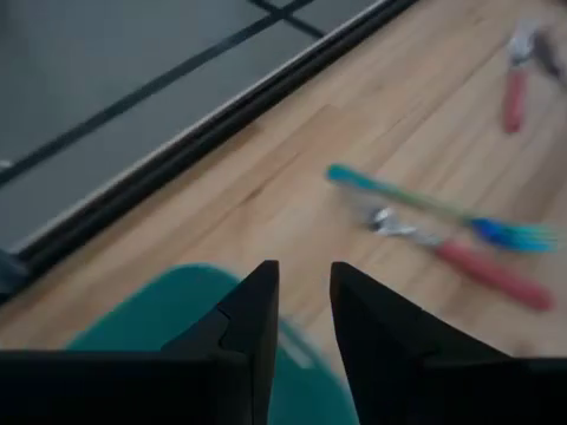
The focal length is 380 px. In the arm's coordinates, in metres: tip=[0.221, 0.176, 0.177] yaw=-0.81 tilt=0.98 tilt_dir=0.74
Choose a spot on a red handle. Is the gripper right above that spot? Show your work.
Red handle: pixel (469, 261)
Where the gripper would land: (290, 383)
Gap right in the picture: about 0.152 m
Gap up in the picture: about 0.106 m
Picture right, in the arm's axes = (cos(yaw), sin(yaw)) = (cos(-0.81), sin(-0.81)) = (0.689, -0.724)
Picture up, in the arm's axes = (-sin(yaw), cos(yaw)) = (0.724, 0.689)
Move = gap right * picture right + gap up * picture up = 0.152 * (0.689, -0.724) + 0.106 * (0.724, 0.689) = (0.181, -0.037) m
Goal = tip + move = (0.221, 0.176) + (0.181, -0.037) = (0.402, 0.139) m
Length of the move = sqrt(0.181^2 + (-0.037)^2) = 0.185 m
Lined up (within 0.02 m)? 0.185 >= 0.02, so no
